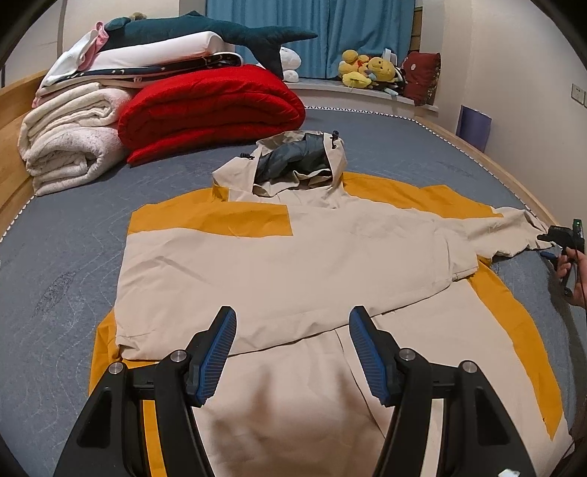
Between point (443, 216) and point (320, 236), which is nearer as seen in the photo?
point (320, 236)

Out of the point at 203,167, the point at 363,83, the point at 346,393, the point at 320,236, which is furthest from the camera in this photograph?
the point at 363,83

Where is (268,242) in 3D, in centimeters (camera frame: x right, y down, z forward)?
(-3.4, 0.5, 30.7)

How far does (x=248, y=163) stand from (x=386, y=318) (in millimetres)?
326

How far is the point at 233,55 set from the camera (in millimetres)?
543

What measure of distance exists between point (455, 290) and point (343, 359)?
19.8 centimetres

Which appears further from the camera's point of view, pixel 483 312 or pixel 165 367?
pixel 483 312

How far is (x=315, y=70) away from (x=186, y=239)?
5.756ft

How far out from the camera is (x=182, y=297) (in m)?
0.235

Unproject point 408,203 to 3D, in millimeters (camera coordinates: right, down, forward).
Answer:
(228, -71, 414)

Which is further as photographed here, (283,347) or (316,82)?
(316,82)

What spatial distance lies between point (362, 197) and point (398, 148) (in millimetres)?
438

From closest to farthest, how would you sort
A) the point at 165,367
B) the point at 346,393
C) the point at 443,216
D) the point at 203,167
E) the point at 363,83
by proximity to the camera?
the point at 165,367
the point at 346,393
the point at 443,216
the point at 203,167
the point at 363,83

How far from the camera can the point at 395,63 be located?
3.832ft

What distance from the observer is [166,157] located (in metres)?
0.609

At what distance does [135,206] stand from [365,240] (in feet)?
1.546

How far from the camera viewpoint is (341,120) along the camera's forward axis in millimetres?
926

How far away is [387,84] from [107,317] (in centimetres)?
157.2

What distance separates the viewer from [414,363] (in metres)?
0.068

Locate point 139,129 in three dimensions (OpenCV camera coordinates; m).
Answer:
(-0.449, -0.327, 0.508)

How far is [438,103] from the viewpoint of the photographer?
3.415ft

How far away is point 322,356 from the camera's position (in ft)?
0.664

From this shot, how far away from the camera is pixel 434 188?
456 millimetres
